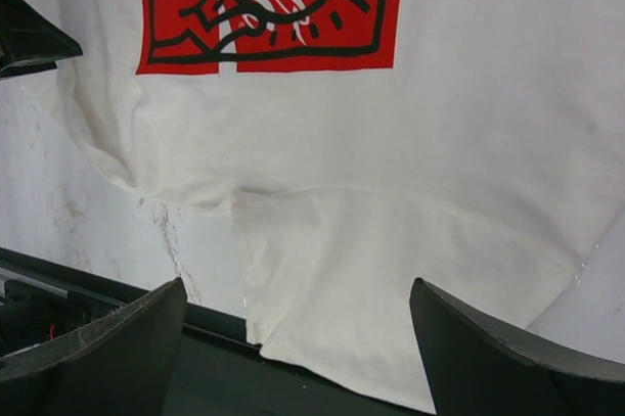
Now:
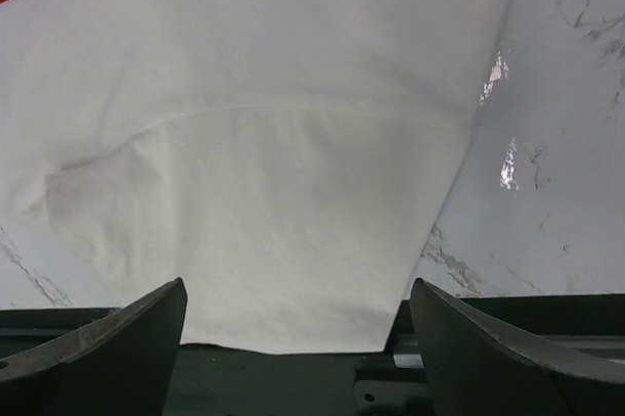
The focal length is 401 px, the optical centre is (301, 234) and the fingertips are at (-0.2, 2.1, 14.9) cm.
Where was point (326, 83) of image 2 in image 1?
[477, 203]
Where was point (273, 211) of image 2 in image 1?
[403, 277]
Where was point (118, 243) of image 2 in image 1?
[270, 261]
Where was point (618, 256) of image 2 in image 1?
out of view
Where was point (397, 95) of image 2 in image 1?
[528, 227]
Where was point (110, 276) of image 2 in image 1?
[252, 283]
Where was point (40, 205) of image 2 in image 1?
[210, 206]
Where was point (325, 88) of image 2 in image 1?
[475, 206]
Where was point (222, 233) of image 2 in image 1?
[354, 281]
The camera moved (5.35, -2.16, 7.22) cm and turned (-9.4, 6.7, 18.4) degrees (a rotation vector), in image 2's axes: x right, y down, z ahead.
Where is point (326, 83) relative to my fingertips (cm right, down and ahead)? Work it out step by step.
Match in image 1: (477, 203)
Lens distortion: small
Without the rotation = (477, 203) rotated by (9.4, -6.7, -18.4) degrees = (401, 92)
Parallax in x = 401 - 326 = 75 px
Pixels from centre = 401 - 301 = 100 px
Depth = (focal length * move right - pixels from centre * move ahead) / parallax = (401 * 5.35 - 100 * 7.22) / 75 = (2145.35 - 722) / 75 = 1423.35 / 75 = 19.0 cm
Right of the camera = (x - centre x) * depth / focal length = (326 - 301) * 19.0 / 401 = 1.2 cm
Down from the camera = (y - centre y) * depth / focal length = (83 - 234) * 19.0 / 401 = -7.2 cm
From the fingertips = (right, down, depth) - fingertips = (1.2, -7.2, 19.0) - (-0.2, 2.1, 14.9) = (1.4, -9.3, 4.1) cm
Between the fingers? no
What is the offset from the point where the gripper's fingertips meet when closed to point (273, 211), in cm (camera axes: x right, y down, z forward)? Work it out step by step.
Match in image 1: (403, 277)
Lens distortion: small
Without the rotation = (403, 277) rotated by (9.4, -6.7, -18.4) degrees = (353, 186)
Parallax in x = 353 - 273 = 80 px
Pixels from centre = 353 - 301 = 52 px
Depth = (focal length * move right - pixels from centre * move ahead) / parallax = (401 * 5.35 - 52 * 7.22) / 80 = (2145.35 - 375.44) / 80 = 1769.91 / 80 = 22.1 cm
Right of the camera = (x - centre x) * depth / focal length = (273 - 301) * 22.1 / 401 = -1.5 cm
Down from the camera = (y - centre y) * depth / focal length = (211 - 234) * 22.1 / 401 = -1.3 cm
From the fingertips = (right, down, depth) - fingertips = (-1.5, -1.3, 22.1) - (-0.2, 2.1, 14.9) = (-1.3, -3.4, 7.2) cm
Between the fingers? no
